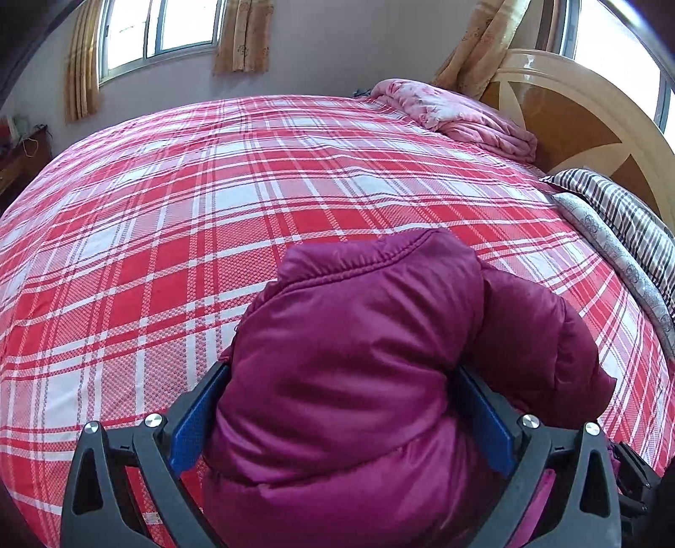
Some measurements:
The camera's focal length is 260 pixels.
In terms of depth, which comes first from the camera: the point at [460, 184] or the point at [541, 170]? The point at [460, 184].
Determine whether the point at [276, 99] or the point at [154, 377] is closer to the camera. The point at [154, 377].
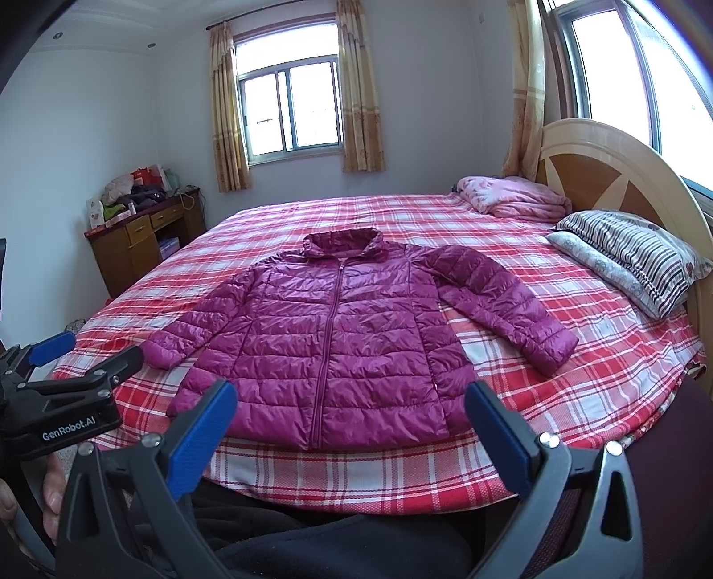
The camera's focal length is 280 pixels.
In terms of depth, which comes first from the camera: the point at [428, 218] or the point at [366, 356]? The point at [366, 356].
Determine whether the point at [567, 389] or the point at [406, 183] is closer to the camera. The point at [567, 389].
